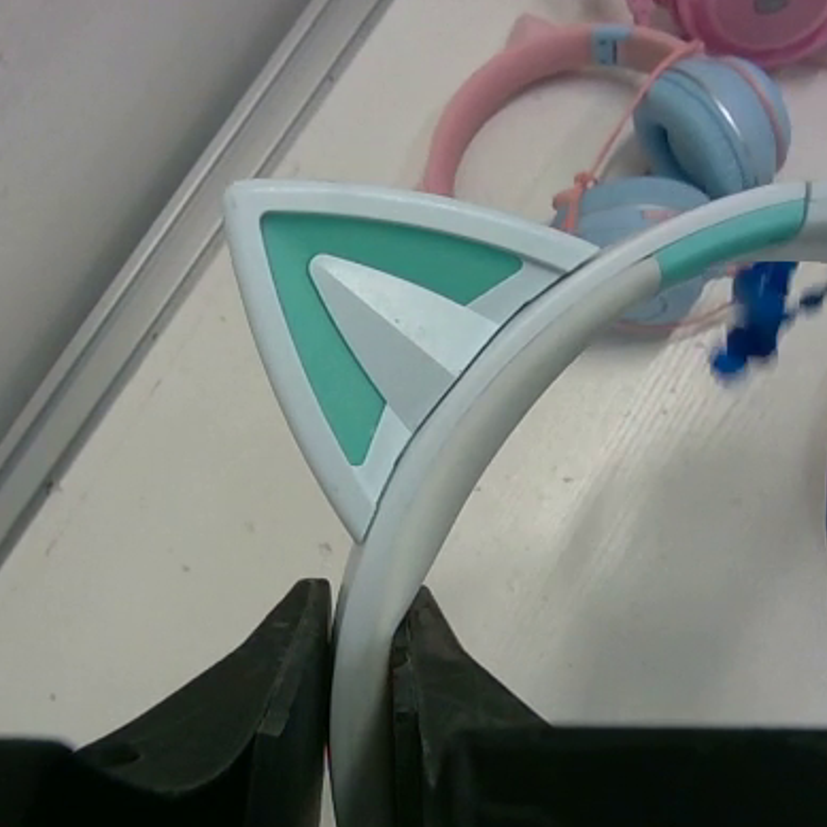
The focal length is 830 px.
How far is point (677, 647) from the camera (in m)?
0.44
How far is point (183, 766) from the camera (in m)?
0.07
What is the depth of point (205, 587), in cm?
47.8
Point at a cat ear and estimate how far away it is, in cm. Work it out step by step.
Position in the image: (377, 319)
Opposite edges: (227, 193), (456, 379)
Size in pixels = √((456 - 227)² + (379 - 193)²) = 295 px
True size ≈ 4.1 cm
Depth = focal length · true size / size in pixels = 830 · 4.1 / 295 = 11.5 cm
